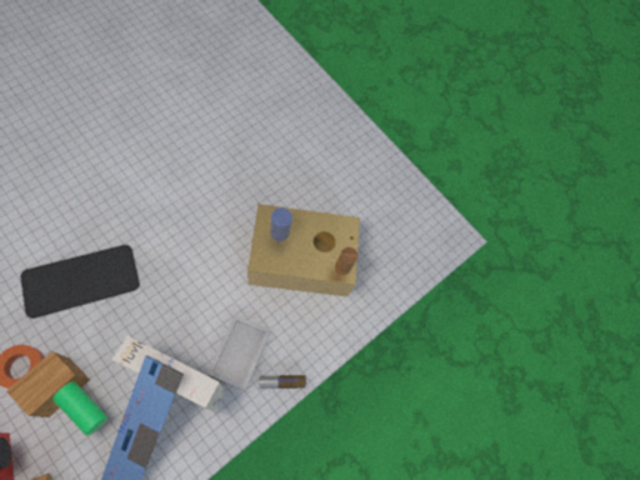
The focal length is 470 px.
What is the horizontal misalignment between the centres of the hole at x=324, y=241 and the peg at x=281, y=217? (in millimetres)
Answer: 67
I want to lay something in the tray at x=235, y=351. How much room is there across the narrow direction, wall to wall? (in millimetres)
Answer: 46
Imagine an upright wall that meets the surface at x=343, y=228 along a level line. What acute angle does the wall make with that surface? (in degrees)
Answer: 90
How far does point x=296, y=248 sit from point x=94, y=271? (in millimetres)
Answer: 301
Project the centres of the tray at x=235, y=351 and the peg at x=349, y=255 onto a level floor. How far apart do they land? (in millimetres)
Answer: 182
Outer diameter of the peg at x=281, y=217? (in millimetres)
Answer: 29
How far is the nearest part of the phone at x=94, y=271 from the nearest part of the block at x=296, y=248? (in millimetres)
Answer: 159
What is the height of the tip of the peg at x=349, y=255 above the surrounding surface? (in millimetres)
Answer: 50
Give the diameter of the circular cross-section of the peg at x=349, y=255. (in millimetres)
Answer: 24
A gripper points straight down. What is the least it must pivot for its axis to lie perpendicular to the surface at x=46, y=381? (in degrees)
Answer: 0
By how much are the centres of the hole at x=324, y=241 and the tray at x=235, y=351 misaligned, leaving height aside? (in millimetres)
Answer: 191
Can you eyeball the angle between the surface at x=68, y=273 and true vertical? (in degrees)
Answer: 90
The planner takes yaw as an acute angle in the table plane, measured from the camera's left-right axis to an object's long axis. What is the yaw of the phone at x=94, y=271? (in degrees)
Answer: 19
